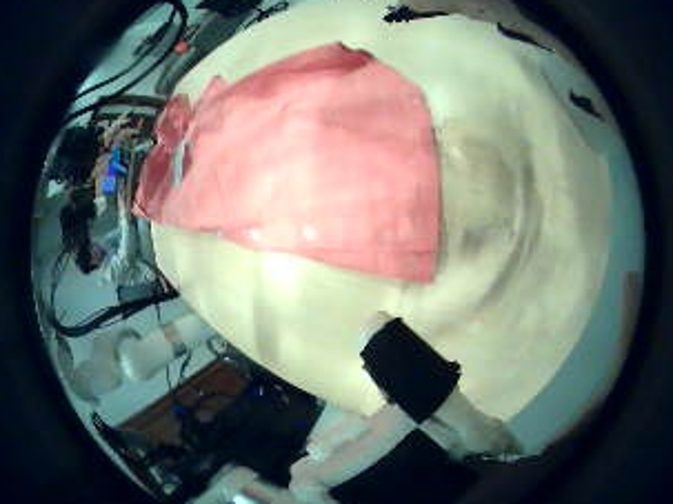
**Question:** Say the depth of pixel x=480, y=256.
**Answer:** 12.7 centimetres

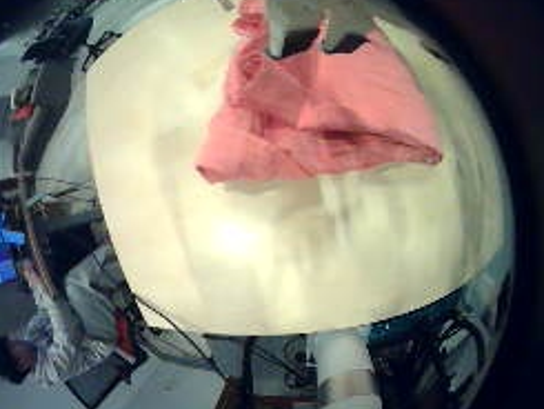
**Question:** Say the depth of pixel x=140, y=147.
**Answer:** 22.9 centimetres

